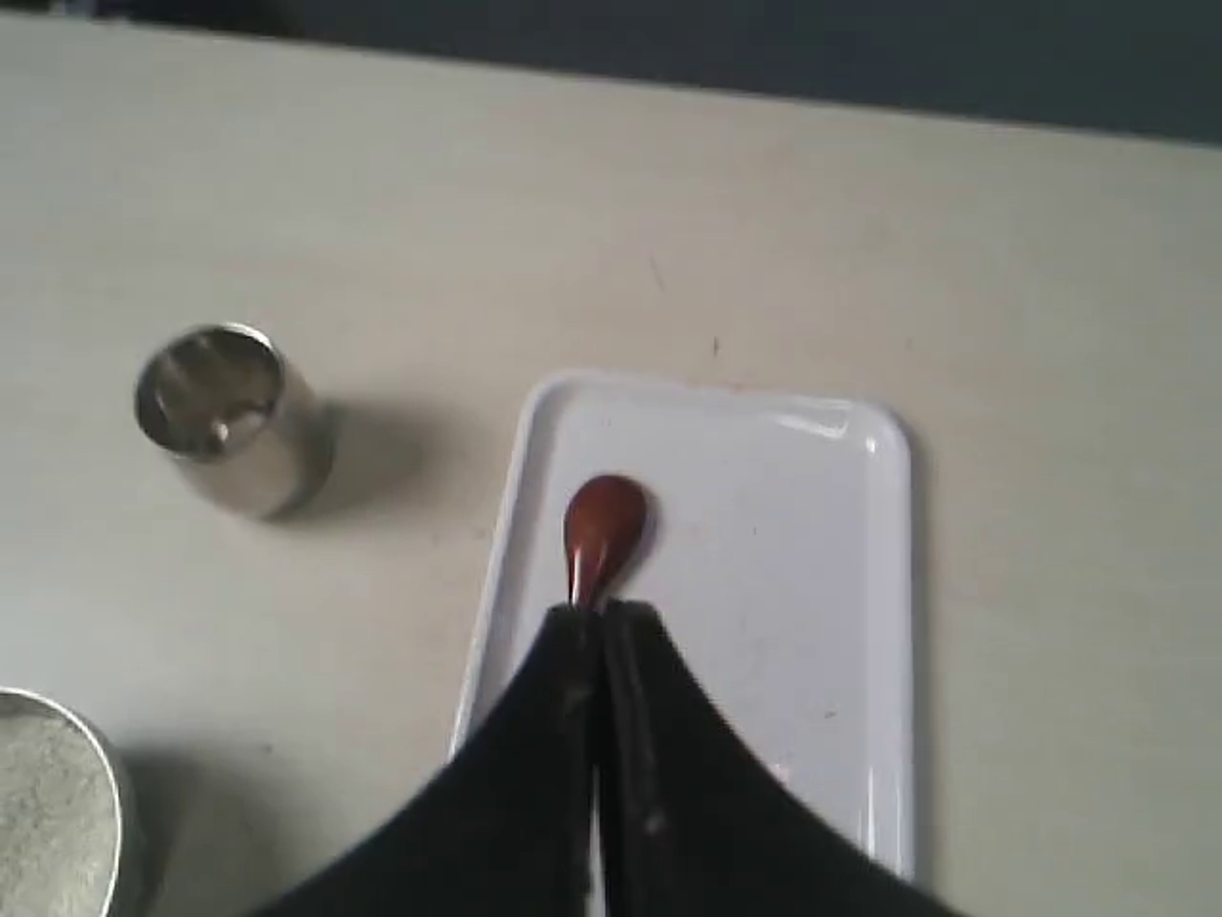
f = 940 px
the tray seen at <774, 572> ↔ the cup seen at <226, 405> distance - 0.280 m
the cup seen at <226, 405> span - 0.096 m
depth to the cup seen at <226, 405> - 0.468 m
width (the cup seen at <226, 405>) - 0.065 m
